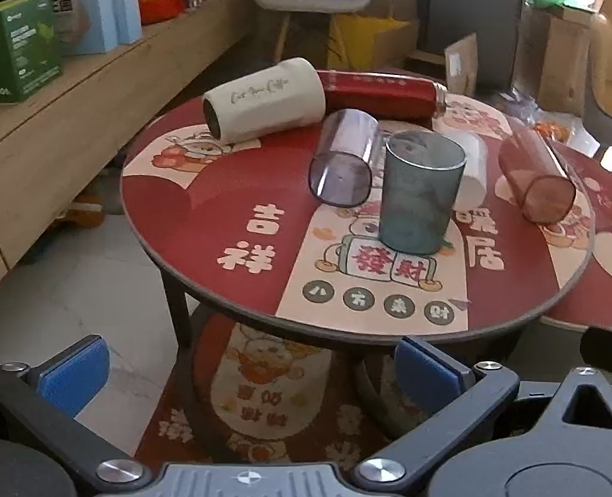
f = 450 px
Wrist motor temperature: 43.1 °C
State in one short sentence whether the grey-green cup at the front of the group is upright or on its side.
The grey-green cup is standing upright.
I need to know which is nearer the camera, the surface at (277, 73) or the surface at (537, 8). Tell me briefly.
The surface at (277, 73) is in front.
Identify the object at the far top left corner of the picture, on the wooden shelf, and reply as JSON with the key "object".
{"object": "green box"}
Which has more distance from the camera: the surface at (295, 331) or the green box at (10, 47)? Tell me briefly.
It would be the green box at (10, 47).
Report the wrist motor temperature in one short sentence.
The wrist motor temperature is 43.1 °C.
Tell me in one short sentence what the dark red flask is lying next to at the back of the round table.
The dark red flask is lying next to a cream-coloured tumbler.
